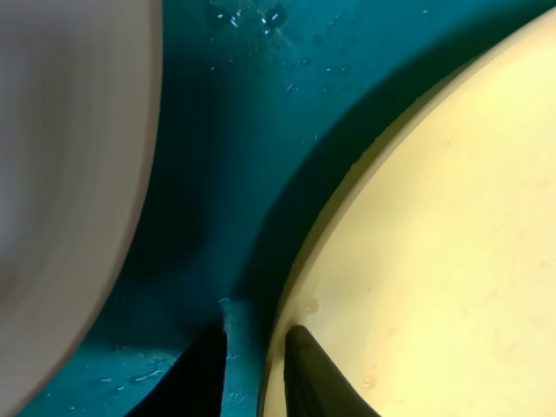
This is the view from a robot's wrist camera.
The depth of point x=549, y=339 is 126 mm.
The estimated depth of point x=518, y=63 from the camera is 88 mm.
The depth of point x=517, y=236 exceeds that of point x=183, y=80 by 34 mm.
